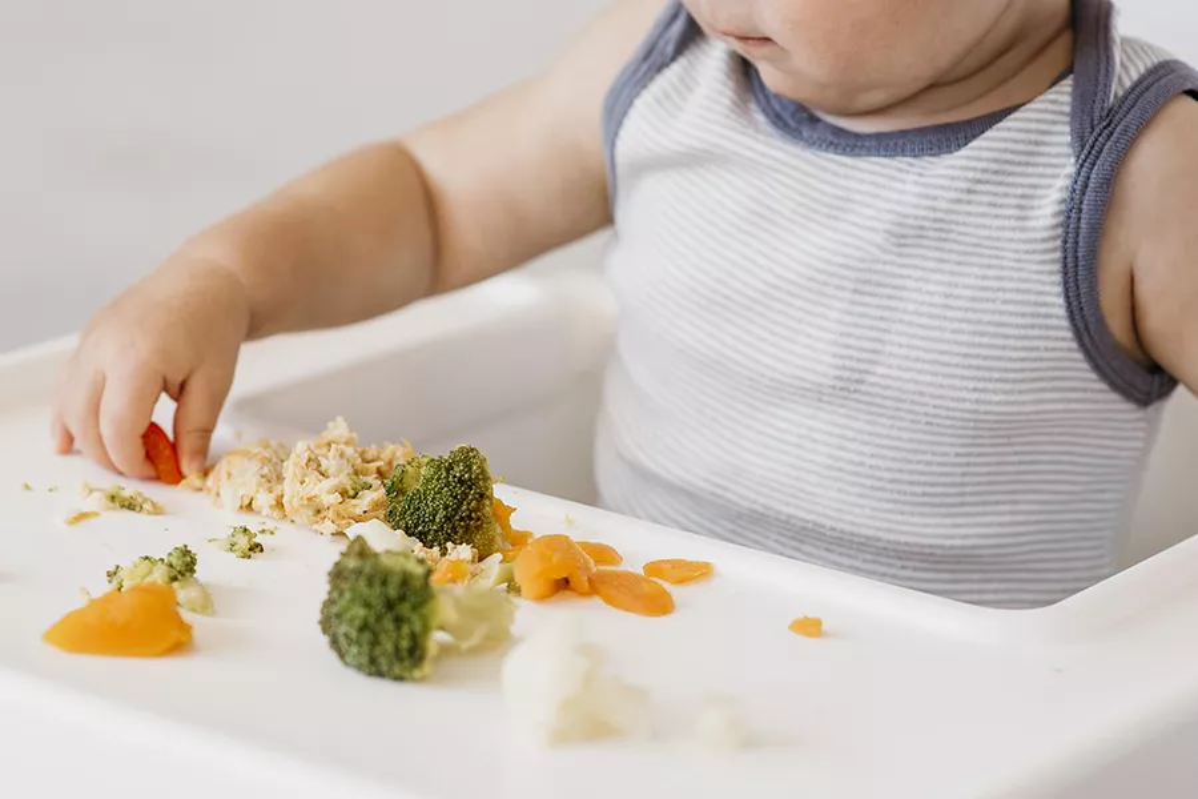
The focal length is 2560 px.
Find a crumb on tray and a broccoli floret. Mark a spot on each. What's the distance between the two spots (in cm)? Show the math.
Crumb on tray: pixel (119, 500), depth: about 104.3 cm
Broccoli floret: pixel (403, 614), depth: about 86.4 cm
Offset across the image: about 13.3 cm
Depth offset = 104.3 - 86.4 = 17.9 cm
Distance = sqrt(offset across the image^2 + depth offset^2) = sqrt(13.3^2 + 17.9^2) = 22.3 cm
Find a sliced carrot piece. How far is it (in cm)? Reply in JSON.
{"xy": [123, 625], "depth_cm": 89.5}
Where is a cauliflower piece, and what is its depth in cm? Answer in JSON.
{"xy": [570, 689], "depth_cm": 83.4}
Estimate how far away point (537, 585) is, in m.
0.948
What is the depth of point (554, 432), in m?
1.409
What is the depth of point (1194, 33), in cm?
141.9
